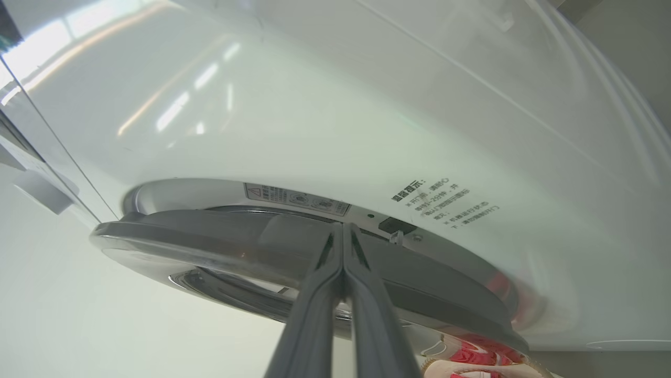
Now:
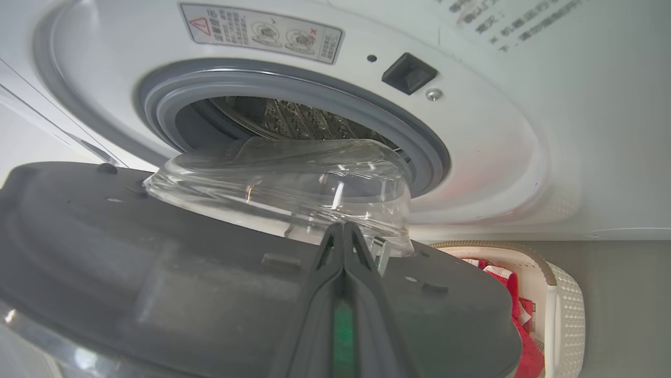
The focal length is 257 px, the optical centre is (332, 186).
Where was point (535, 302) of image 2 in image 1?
out of view
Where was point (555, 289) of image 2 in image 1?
out of view
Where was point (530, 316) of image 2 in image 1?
out of view
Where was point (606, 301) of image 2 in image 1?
out of view
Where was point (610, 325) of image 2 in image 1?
out of view
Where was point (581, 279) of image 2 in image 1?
out of view
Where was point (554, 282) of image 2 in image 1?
out of view
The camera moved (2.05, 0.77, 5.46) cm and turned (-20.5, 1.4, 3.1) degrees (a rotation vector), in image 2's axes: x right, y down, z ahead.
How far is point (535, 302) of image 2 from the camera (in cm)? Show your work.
In image 1: out of view, so can't triangulate
Depth by eye ≈ 40.9 cm
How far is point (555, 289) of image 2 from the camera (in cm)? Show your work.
In image 1: out of view, so can't triangulate
Depth by eye ≈ 30.7 cm
